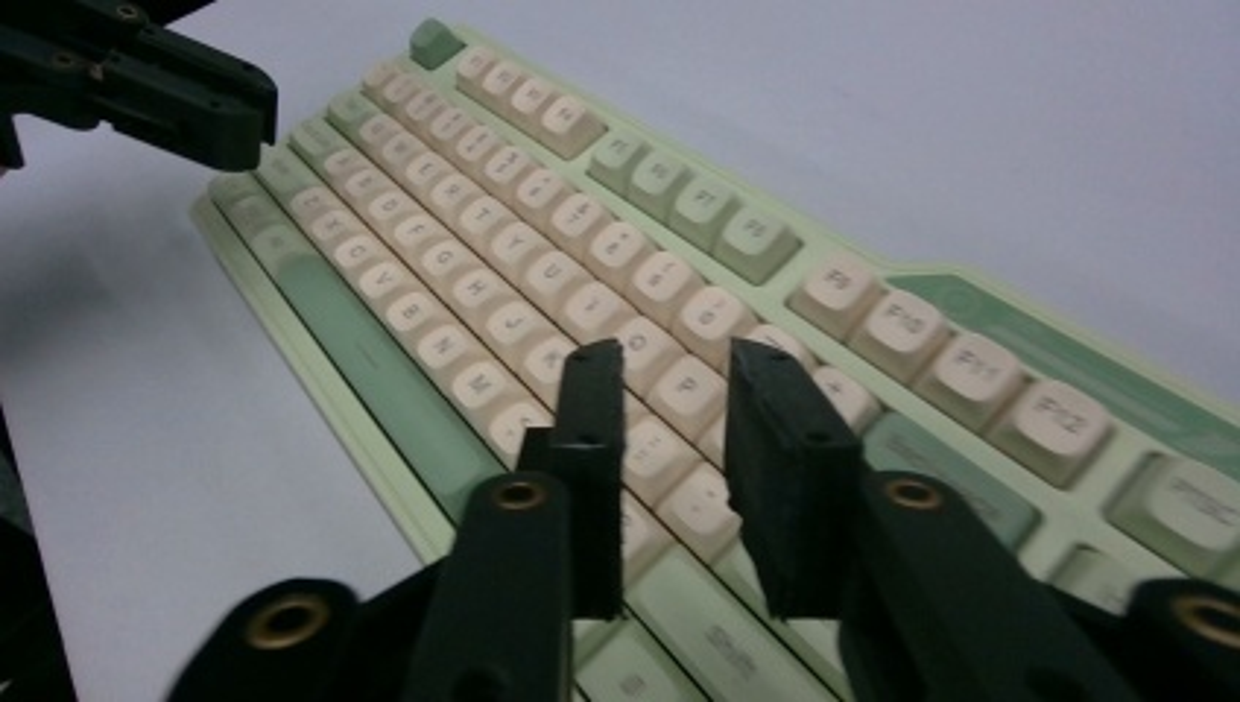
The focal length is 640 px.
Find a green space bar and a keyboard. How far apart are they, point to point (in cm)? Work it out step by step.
Green space bar: pixel (448, 460), depth: about 16.4 cm
Keyboard: pixel (472, 226), depth: about 20.7 cm
Difference in the image plane: about 6.9 cm
Depth difference = 20.7 - 16.4 = 4.3 cm
Straight-line distance = sqrt(difference in the image plane^2 + depth difference^2) = sqrt(6.9^2 + 4.3^2) = 8.1 cm
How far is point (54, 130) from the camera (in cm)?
35.6
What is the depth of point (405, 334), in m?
0.19
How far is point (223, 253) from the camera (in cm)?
23.6
